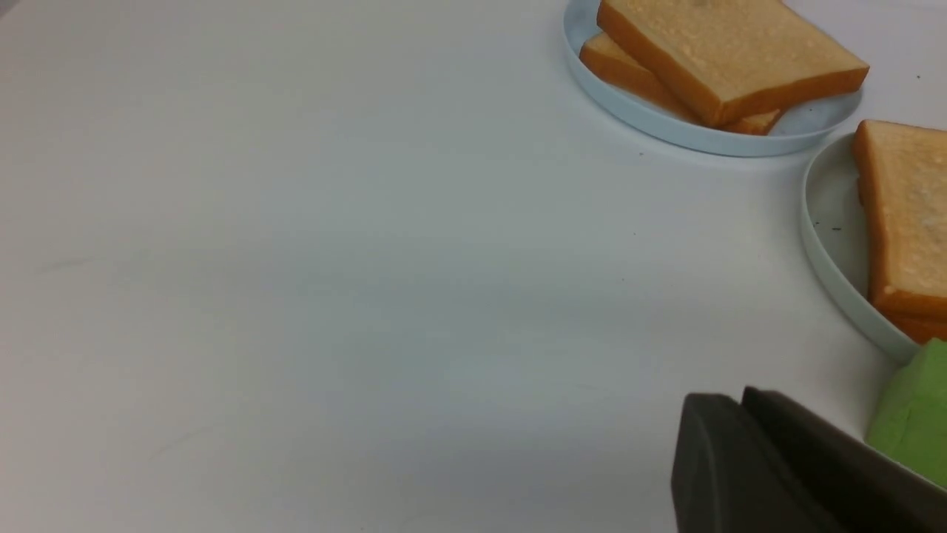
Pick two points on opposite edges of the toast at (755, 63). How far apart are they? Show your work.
Real span: about 13.0 cm
Edges: (641, 63), (866, 63)
Span in the image = 866 - 641 = 225 px
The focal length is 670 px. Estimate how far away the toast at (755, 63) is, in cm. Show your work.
Distance = focal length * real span / span in the image = 670 * 13.0 / 225 = 38.7 cm
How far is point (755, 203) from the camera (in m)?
0.348
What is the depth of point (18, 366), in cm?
23.8
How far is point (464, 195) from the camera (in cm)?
32.7
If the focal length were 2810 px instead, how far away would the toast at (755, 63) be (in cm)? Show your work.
Distance = focal length * real span / span in the image = 2810 * 13.0 / 225 = 162.4 cm
